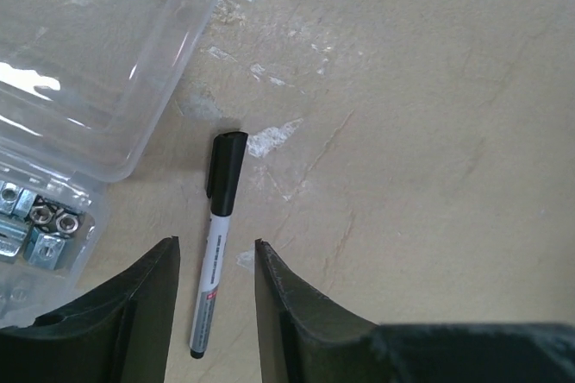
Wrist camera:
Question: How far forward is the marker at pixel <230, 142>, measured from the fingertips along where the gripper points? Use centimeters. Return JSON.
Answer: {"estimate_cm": 4.5}

